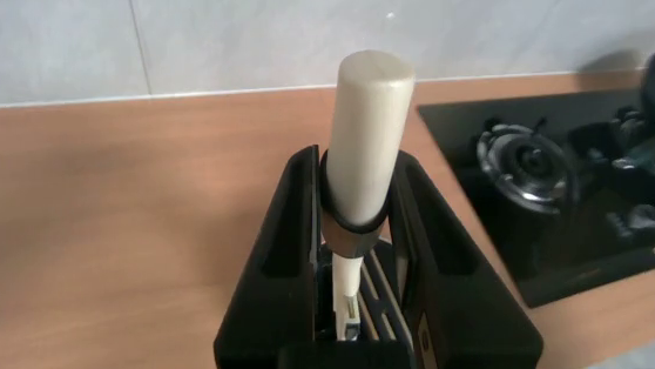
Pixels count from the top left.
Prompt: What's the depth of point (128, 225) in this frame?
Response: 515 mm, roughly.

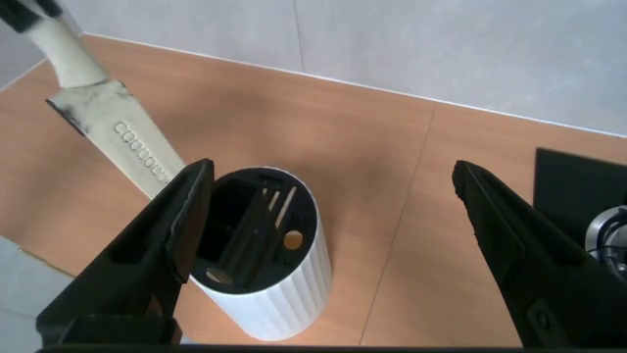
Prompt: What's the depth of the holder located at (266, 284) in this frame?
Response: 291 mm, roughly.

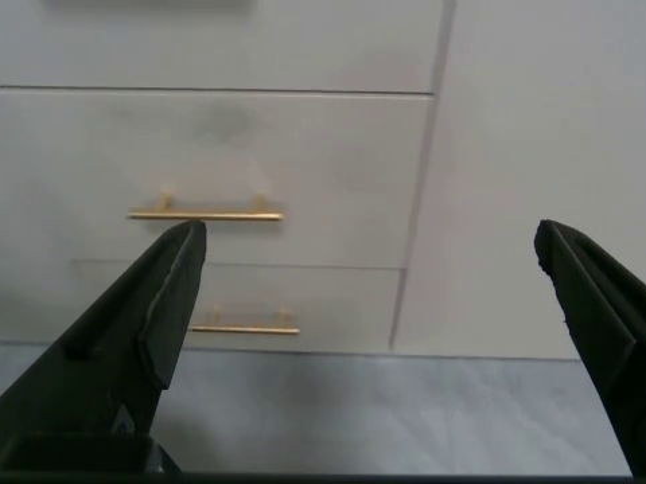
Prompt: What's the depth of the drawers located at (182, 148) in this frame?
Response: 425 mm, roughly.

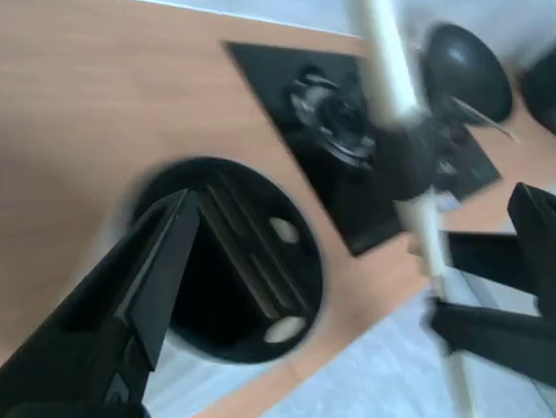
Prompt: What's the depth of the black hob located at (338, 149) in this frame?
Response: 759 mm, roughly.

